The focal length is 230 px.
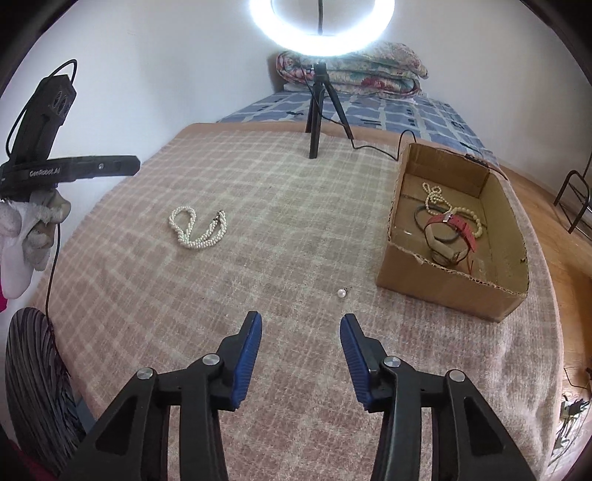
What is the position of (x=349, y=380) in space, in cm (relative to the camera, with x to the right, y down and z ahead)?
(4.4, 10.5, 17.2)

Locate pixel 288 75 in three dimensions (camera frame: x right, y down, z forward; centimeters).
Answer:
(-5.0, -93.5, 89.5)

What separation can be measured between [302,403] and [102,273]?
35.4 cm

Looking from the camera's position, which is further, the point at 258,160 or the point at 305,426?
the point at 258,160

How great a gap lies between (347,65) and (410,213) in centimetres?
100.8

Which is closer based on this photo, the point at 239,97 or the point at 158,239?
the point at 158,239

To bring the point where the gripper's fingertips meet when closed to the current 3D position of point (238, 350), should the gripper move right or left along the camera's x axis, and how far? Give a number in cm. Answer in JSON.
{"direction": "left", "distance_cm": 2.5}

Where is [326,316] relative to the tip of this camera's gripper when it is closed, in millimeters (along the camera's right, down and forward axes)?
(26, 20, 83)

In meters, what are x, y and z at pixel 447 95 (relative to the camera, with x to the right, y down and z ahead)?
(0.999, -1.085, 0.982)

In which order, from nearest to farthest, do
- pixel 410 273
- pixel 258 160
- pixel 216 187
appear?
pixel 410 273 → pixel 216 187 → pixel 258 160

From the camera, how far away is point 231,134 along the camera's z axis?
53.4 cm

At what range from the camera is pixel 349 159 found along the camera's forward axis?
0.398 meters

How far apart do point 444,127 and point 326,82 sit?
0.600m

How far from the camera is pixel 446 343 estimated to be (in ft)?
0.586

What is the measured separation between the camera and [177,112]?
1.844ft

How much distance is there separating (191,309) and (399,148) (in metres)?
0.494

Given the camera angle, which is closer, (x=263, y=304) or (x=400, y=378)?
(x=400, y=378)

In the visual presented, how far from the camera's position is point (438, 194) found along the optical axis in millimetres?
298

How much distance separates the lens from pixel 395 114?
68.0cm

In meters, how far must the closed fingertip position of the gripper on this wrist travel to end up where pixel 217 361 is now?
0.064

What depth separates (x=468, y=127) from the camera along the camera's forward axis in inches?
26.53

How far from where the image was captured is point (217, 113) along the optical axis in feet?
2.394

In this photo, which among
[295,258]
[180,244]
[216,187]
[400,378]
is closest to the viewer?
[400,378]

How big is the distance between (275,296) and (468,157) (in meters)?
0.559

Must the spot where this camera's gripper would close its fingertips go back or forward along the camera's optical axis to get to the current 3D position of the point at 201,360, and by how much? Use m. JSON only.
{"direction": "back", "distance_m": 0.056}

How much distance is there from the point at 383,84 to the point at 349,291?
3.636 ft

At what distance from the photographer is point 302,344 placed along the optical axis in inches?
7.74
